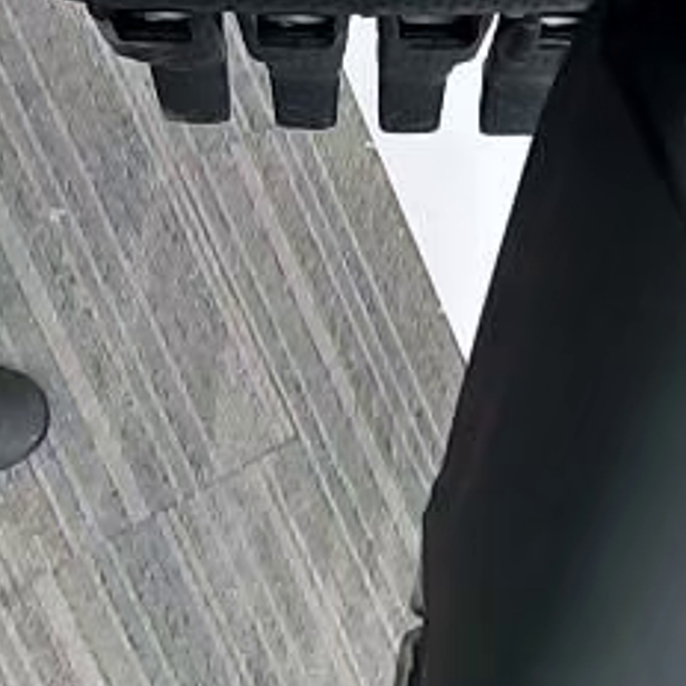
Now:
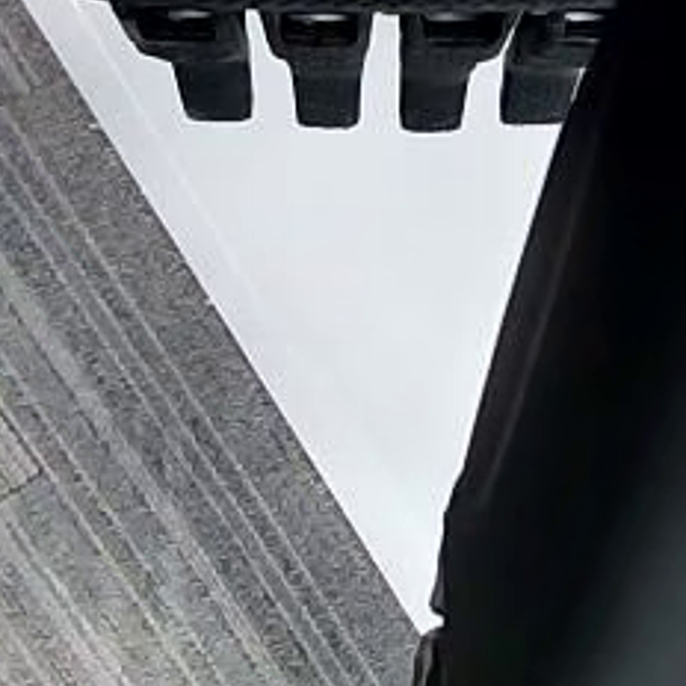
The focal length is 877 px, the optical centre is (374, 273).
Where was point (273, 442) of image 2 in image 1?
hidden
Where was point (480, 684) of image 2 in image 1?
on the gripper
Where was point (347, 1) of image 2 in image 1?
on the gripper
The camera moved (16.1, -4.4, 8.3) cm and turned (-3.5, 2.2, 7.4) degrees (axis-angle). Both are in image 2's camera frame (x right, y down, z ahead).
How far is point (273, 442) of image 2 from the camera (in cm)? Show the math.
Match in image 1: hidden, so can't triangulate
Estimated depth ≈ 63.9 cm
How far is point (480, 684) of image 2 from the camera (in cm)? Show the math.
Match in image 1: it moves with the camera, so can't triangulate
Estimated depth ≈ 5.6 cm
